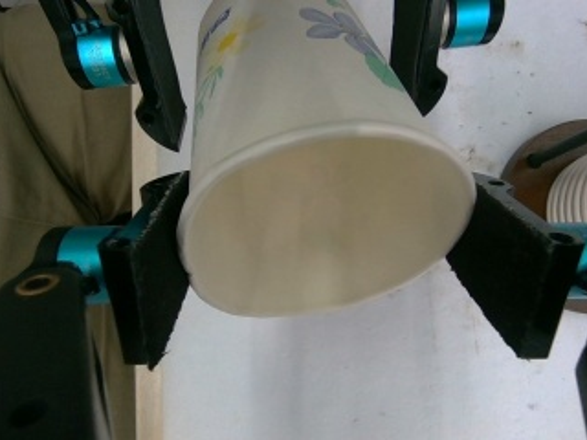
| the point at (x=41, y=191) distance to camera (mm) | 294 |
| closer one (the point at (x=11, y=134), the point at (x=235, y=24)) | point at (x=235, y=24) |
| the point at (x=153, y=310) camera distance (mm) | 76 |
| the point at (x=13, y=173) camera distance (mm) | 278 |
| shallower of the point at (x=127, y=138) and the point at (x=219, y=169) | point at (x=219, y=169) |
